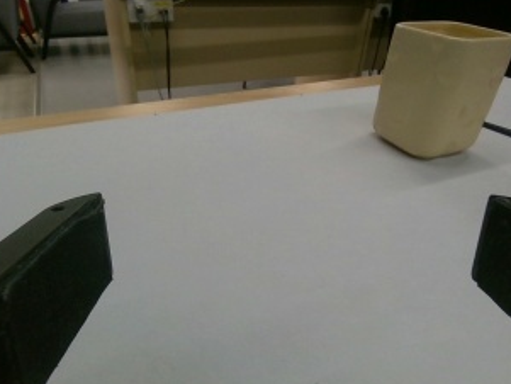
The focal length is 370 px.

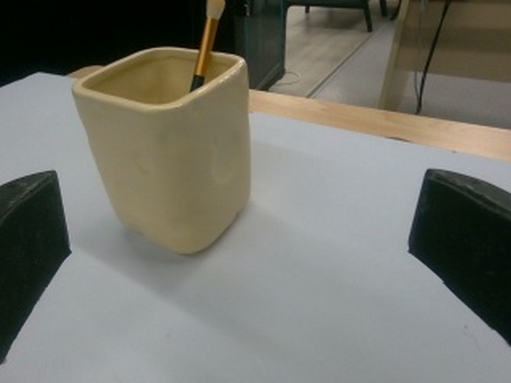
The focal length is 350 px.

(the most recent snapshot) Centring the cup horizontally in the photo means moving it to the right.
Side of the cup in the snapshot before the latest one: right.
